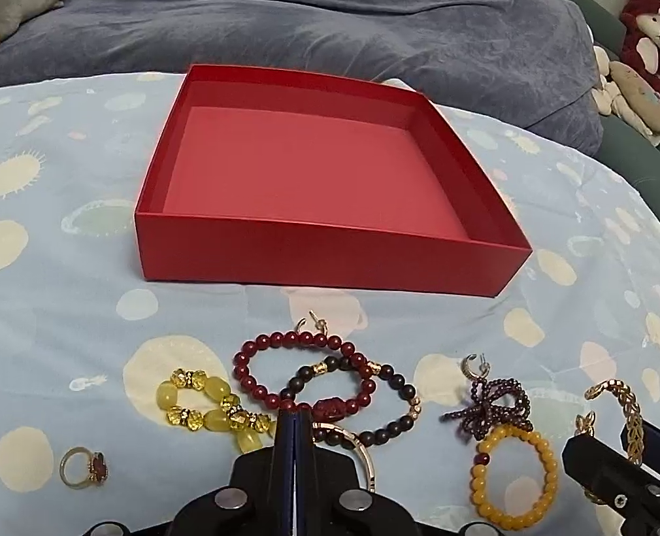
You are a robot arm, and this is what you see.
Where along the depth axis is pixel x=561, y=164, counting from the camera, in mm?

527 mm.

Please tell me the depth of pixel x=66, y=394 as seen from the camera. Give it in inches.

6.3 in.

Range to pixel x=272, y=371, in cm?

19.8 cm.

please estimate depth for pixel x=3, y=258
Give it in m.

0.200 m.

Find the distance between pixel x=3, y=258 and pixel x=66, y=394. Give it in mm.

118 mm.

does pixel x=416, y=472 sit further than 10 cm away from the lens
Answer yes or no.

Yes.

